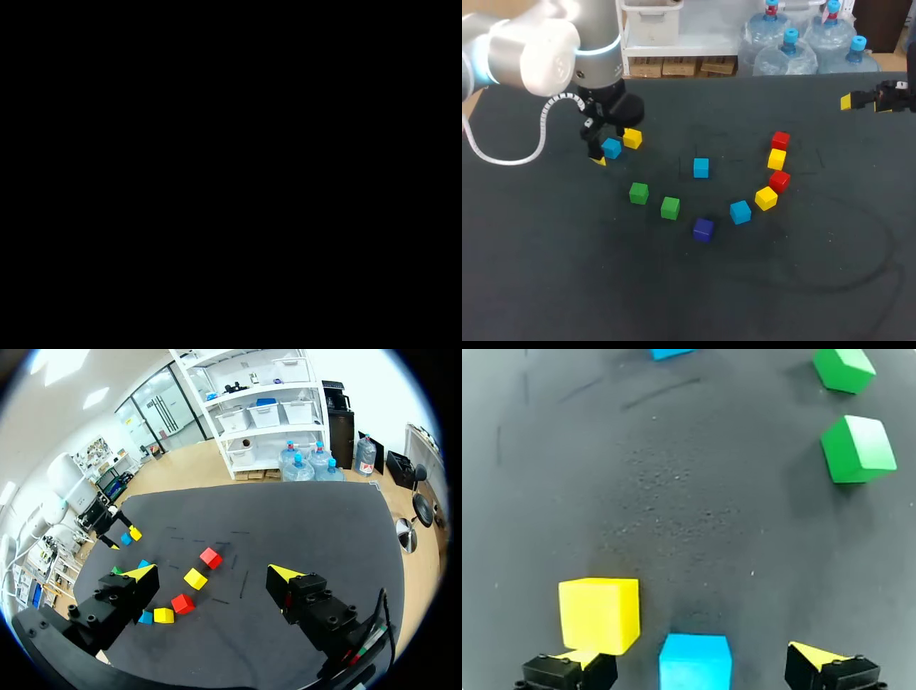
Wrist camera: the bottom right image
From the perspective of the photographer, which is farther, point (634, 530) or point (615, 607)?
point (634, 530)

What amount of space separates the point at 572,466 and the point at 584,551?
52 millimetres

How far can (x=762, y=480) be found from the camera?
0.396ft

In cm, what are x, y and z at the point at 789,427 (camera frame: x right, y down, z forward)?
(5.8, -5.7, 12.5)

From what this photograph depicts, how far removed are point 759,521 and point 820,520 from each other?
3.6cm

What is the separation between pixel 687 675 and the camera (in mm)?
80

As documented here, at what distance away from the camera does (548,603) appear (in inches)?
4.64

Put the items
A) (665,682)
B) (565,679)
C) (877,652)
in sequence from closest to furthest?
(565,679)
(665,682)
(877,652)

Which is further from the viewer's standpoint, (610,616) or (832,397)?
(832,397)

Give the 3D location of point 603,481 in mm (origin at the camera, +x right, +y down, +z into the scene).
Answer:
(-47, -22, 125)

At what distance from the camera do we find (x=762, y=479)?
0.121 m

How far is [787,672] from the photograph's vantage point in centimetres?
8.8

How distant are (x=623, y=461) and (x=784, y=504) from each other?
90mm

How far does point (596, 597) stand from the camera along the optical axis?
0.088 meters

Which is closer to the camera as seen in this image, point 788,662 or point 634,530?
point 788,662

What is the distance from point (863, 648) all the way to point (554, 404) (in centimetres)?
26.9

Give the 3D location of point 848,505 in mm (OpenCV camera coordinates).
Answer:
(93, -12, 117)

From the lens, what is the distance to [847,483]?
119 mm

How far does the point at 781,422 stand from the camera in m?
0.125

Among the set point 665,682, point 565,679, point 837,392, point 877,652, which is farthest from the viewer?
point 837,392

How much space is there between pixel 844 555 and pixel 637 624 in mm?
121

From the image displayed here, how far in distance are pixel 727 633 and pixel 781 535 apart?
5.9 centimetres

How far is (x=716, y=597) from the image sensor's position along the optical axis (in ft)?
0.374
